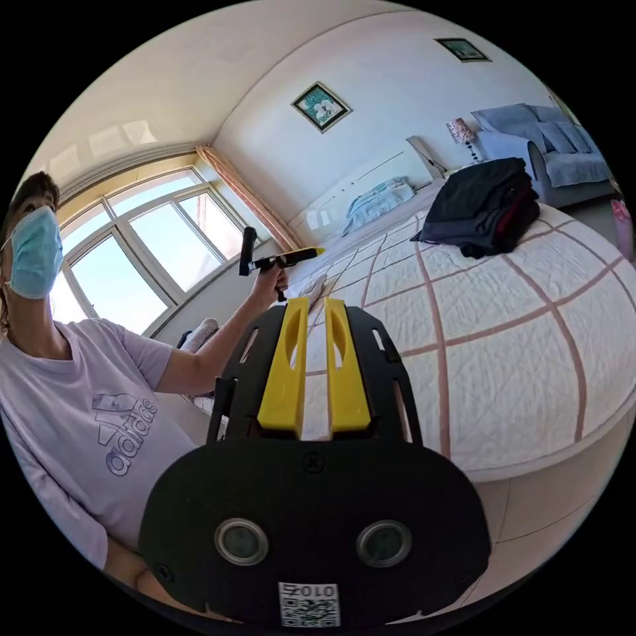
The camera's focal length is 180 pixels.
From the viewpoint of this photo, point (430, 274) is 41 centimeters away.
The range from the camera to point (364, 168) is 168 centimeters.
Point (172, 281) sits 152 centimeters from the camera.
